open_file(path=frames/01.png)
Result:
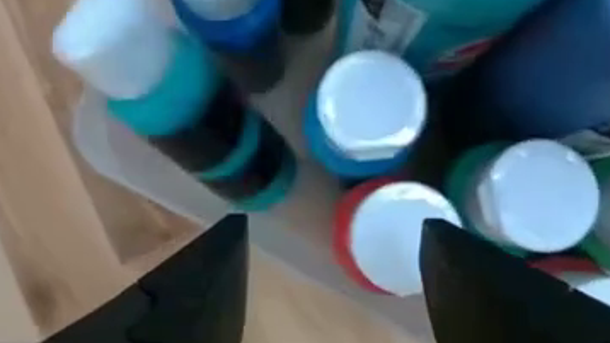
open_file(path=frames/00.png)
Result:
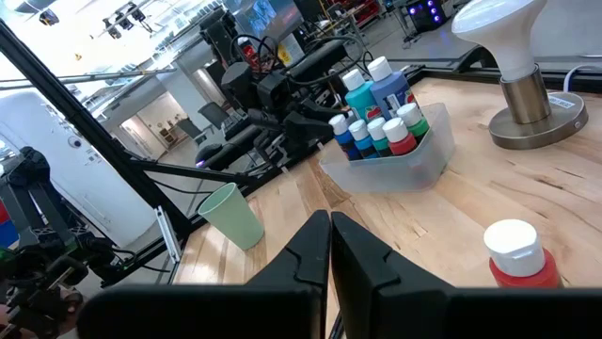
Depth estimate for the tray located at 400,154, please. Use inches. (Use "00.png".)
roughly 15.9 inches
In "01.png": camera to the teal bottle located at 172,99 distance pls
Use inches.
roughly 5.0 inches
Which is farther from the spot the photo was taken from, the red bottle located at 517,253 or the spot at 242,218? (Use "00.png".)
the spot at 242,218
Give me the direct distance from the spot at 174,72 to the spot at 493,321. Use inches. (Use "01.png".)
roughly 3.3 inches
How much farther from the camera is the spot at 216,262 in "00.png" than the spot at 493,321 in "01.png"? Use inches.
20.1 inches
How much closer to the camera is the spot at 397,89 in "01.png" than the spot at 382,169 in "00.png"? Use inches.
11.5 inches
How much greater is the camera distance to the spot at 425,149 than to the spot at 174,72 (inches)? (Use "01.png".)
roughly 3.5 inches
